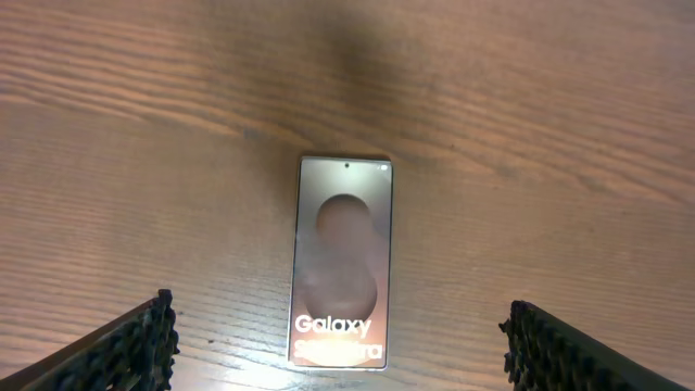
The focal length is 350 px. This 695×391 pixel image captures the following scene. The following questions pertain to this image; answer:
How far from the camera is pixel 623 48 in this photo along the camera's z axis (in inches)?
13.61

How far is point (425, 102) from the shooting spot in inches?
12.26

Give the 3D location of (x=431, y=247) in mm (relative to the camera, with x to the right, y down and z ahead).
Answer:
(68, 43, 297)

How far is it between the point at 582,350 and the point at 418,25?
0.31 m

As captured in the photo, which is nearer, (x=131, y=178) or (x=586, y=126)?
(x=131, y=178)

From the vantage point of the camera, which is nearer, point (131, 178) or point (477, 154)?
point (131, 178)

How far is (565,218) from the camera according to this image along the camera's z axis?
1.034ft

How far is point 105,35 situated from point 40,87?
0.06m

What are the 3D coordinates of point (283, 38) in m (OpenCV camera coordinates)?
(-0.057, -0.135, 0.302)

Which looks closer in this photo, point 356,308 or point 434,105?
point 356,308

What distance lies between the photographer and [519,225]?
1.013 feet

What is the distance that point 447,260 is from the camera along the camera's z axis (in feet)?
0.98

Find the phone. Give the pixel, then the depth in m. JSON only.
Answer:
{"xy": [342, 261], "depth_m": 0.279}

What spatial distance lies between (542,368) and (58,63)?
369 mm

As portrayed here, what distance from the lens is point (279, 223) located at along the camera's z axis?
28.4 cm

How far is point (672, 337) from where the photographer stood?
0.32 meters

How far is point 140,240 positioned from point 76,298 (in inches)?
2.36

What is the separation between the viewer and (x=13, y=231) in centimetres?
25.9
